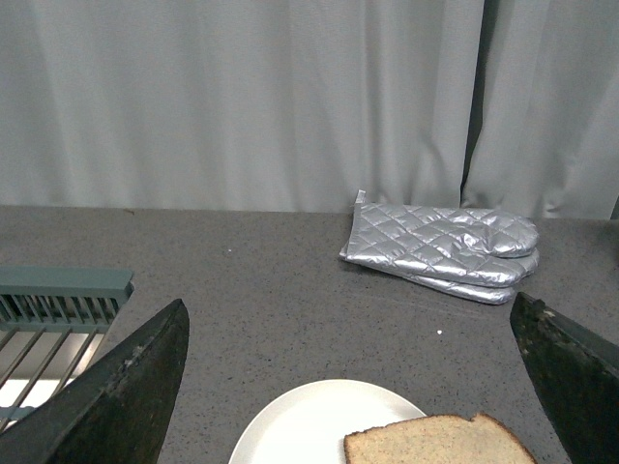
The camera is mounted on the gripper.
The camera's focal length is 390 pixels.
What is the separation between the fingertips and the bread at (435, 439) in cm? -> 26.4
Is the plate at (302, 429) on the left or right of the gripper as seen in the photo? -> left
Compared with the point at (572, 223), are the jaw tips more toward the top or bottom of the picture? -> bottom
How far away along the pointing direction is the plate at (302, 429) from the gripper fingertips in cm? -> 13.0
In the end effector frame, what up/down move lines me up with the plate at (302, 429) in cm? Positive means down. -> 24.9
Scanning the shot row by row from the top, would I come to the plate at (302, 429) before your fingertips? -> no
